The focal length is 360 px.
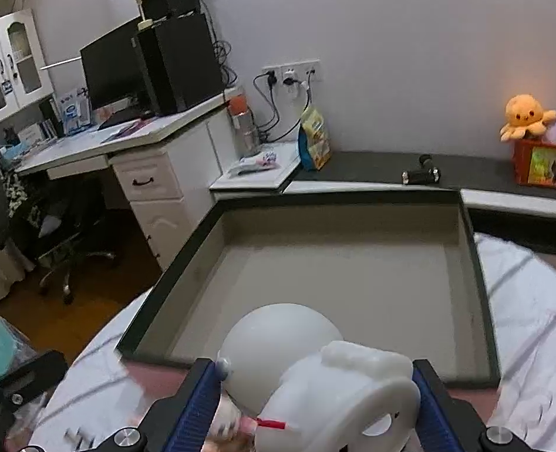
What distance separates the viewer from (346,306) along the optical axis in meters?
0.316

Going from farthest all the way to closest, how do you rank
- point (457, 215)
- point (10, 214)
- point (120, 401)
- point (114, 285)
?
point (114, 285) > point (10, 214) > point (457, 215) > point (120, 401)

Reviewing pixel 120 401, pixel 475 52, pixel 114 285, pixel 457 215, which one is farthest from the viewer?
pixel 114 285

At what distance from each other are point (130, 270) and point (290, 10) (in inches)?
58.04

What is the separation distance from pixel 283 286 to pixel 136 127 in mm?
1196

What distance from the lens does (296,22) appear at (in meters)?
1.244

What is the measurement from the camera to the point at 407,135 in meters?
1.310

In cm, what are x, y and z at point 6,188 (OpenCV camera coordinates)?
(-138.1, -24.5, 145.5)

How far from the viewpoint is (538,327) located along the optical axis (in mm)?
236

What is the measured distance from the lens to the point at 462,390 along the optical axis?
173 mm

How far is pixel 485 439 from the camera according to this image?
5.9 cm

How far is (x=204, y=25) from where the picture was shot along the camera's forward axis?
50.71 inches

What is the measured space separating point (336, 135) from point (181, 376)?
133.2cm

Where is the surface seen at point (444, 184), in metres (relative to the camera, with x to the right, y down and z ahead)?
(0.529, -0.147, 1.078)

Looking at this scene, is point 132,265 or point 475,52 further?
point 132,265

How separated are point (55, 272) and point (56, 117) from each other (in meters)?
1.040

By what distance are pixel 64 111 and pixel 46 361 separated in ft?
7.901

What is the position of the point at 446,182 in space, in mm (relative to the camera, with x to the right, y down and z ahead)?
(539, -155, 1082)

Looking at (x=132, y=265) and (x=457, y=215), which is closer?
(x=457, y=215)

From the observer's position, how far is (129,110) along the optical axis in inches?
64.36

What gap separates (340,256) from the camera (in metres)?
0.376

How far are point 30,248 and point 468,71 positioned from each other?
2130mm

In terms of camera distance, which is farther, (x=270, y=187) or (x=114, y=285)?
(x=114, y=285)
